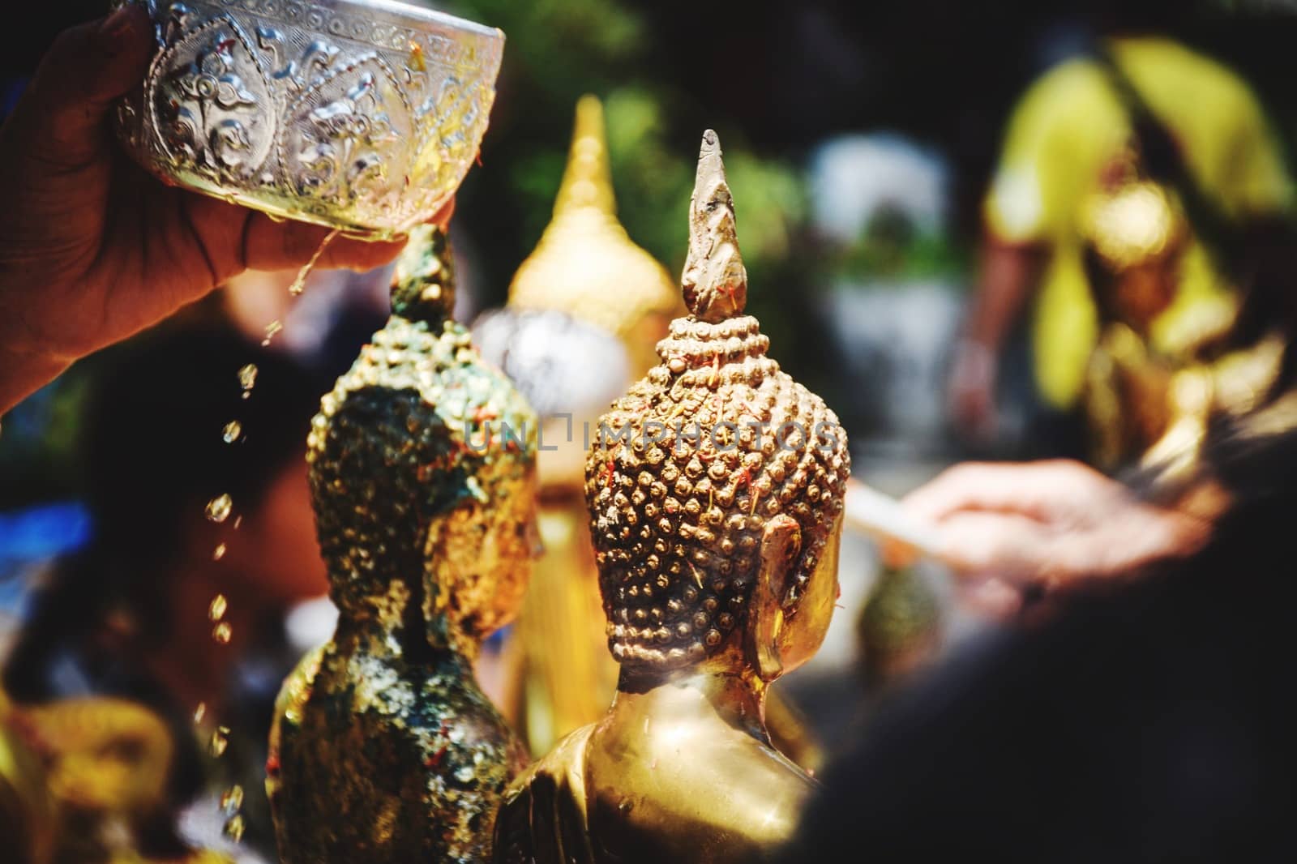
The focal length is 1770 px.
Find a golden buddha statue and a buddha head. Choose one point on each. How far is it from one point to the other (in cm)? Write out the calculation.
Golden buddha statue: pixel (577, 395), depth ≈ 75.8 cm
Buddha head: pixel (717, 481), depth ≈ 47.0 cm
Gap in the image plane ≈ 5.6 cm
Depth gap = 75.8 − 47.0 = 28.8 cm
Distance = √(gap in the image plane² + depth gap²) = √(5.6² + 28.8²) = 29.3 cm
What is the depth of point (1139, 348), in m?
0.935
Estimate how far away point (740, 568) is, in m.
0.472
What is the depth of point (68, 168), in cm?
50.4
